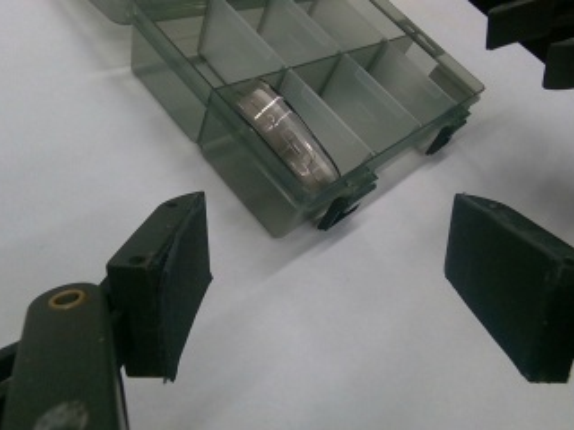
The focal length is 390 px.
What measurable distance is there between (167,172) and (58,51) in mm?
91

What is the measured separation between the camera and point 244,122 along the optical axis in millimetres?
162

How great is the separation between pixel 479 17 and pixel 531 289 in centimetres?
51.1

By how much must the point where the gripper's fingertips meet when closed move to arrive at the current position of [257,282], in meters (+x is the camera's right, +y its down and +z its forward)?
(-0.024, 0.028, 0.062)

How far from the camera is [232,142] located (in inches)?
6.90

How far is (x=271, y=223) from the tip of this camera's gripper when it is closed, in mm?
73

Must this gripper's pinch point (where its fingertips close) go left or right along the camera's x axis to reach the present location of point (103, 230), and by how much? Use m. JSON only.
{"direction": "left", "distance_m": 0.086}

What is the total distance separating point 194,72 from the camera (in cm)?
17.0

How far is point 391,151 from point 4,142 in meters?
0.175

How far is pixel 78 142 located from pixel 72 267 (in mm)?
62

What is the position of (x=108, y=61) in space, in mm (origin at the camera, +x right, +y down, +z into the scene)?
(-97, -83, 210)

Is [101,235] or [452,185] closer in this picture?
[101,235]

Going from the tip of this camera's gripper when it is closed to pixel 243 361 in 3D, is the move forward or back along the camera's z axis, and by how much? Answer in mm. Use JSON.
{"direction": "forward", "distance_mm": 41}

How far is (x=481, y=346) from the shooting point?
0.657 feet

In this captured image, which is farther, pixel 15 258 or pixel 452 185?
pixel 452 185

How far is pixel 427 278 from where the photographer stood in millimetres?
212

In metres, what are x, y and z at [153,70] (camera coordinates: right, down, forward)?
(-0.067, -0.073, 0.196)

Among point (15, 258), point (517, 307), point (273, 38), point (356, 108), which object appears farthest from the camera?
point (273, 38)

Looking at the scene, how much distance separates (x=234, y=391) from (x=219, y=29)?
186 mm

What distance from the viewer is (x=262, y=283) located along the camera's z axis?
17.3 cm

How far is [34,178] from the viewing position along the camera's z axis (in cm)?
16.1

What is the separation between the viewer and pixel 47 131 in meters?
0.174

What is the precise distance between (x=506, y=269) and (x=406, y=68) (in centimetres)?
21.7

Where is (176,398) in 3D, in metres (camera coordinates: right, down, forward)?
(-0.039, 0.065, 0.137)

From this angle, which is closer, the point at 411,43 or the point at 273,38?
the point at 273,38

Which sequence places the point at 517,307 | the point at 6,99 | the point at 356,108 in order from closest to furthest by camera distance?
the point at 517,307 < the point at 6,99 < the point at 356,108

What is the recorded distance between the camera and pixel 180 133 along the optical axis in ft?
0.663
